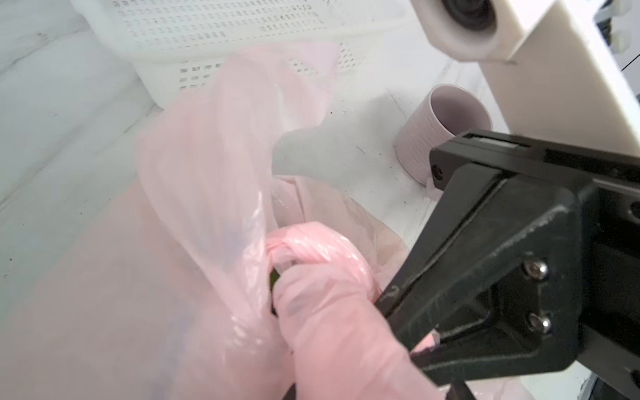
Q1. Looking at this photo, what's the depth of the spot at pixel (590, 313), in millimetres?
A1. approx. 107 mm

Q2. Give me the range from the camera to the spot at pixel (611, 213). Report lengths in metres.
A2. approx. 0.096 m

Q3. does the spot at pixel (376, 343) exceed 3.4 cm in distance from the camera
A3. yes

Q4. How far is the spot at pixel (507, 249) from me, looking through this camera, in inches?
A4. approx. 3.6 in

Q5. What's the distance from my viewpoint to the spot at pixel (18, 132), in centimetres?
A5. approx. 34.5 cm

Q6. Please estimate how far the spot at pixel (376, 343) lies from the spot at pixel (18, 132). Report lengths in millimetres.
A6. approx. 391 mm

